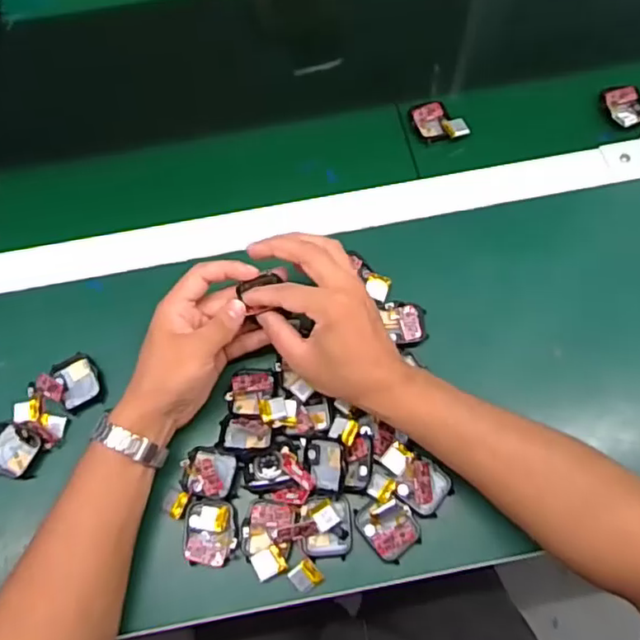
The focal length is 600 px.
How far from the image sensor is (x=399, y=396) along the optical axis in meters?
0.43

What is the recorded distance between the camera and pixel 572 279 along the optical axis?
51.9 centimetres

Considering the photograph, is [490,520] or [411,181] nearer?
[490,520]

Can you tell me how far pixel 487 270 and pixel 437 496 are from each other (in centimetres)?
20.1

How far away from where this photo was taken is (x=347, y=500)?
17.96 inches

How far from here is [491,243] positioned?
53.7 cm

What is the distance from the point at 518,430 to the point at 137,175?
0.42 m

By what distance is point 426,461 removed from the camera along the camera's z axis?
1.513 ft

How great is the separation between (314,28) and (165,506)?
1.06 metres

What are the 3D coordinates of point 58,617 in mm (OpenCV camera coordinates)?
(-171, 194, 391)

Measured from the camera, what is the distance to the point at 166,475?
18.19 inches

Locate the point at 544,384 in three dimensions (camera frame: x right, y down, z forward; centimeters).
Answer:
(18.4, 5.3, 49.1)

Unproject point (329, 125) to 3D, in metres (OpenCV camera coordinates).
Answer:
(0.010, -0.198, 0.610)

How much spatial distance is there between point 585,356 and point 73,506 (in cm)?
41.2

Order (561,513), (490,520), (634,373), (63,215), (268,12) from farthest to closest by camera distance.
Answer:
(268,12) → (63,215) → (634,373) → (490,520) → (561,513)

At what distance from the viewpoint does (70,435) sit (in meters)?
0.49

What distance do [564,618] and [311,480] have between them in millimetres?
818

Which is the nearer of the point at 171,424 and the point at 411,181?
the point at 171,424

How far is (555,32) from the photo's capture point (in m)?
1.03

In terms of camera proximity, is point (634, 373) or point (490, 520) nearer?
point (490, 520)

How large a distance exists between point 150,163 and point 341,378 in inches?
12.43

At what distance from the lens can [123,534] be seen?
42.5 cm

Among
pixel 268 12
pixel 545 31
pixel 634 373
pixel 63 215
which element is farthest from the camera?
pixel 268 12
